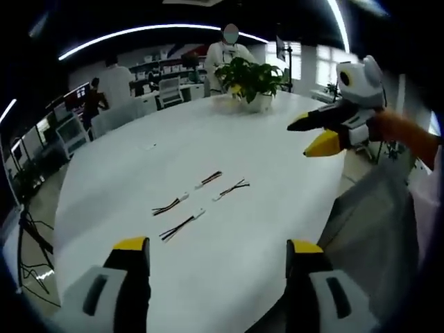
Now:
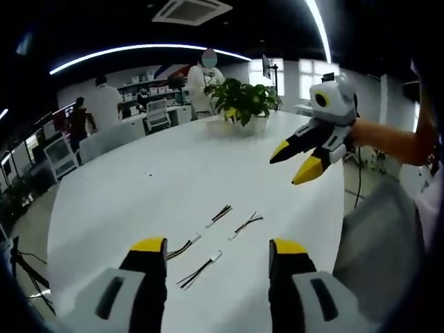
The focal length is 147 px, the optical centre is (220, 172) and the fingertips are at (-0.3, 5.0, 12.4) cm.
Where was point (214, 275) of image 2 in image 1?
[195, 230]
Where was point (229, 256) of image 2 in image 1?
[212, 215]
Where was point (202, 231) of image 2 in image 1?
[190, 191]
